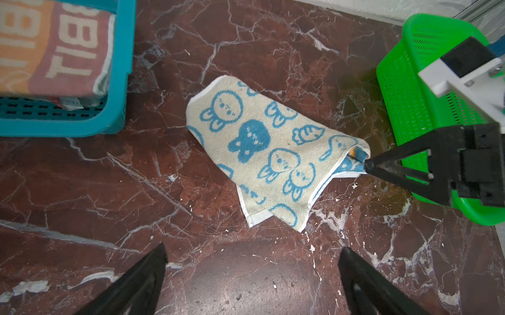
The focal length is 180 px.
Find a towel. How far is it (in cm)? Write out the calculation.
Location: (279, 154)
Endpoints: (241, 208), (290, 108)
Size in the image = √((290 - 241)² + (208 - 108)²) = 111 px
Physical size ≈ 18.6 cm
Depth = focal length · physical size / size in the image = 180 · 18.6 / 111 = 30.2 cm
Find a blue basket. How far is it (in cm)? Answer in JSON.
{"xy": [93, 119], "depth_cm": 15.7}
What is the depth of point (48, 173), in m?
0.226
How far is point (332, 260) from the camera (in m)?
0.305
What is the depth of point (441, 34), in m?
0.390
